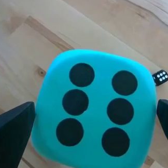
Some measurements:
From the lens, the teal die at [95, 111] is about 0.106 meters away.
Lining my fingers up with the teal die at [95, 111] takes a sideways move of 0.003 meters to the left.
